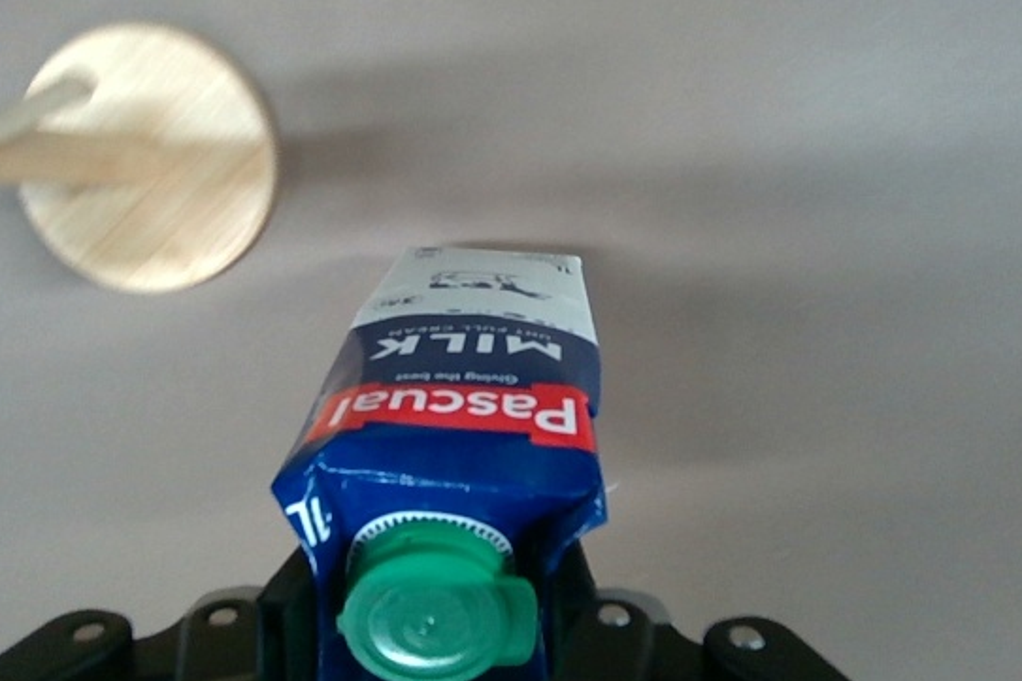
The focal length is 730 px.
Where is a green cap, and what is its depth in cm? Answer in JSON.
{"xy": [438, 614], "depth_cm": 12.8}
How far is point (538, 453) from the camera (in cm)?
14.0
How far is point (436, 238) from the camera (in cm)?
36.2
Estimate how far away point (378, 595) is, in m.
0.128
